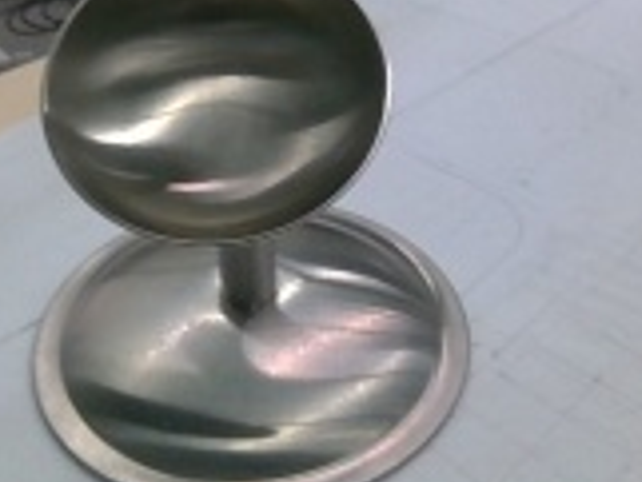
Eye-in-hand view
depth of point x=512, y=149
Answer in inches. Answer in a sentence.
From the look of it, point x=512, y=149 is 15.7 in from the camera.

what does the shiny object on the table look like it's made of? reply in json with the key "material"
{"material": "metal"}

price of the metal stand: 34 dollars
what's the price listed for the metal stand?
the metal stand is listed at 34 dollars.

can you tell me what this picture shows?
a shiny silver-coloured object with a wide round base, a short post and a round dish-like top sits on a pale, marked surface.

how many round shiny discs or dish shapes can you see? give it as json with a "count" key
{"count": 2}

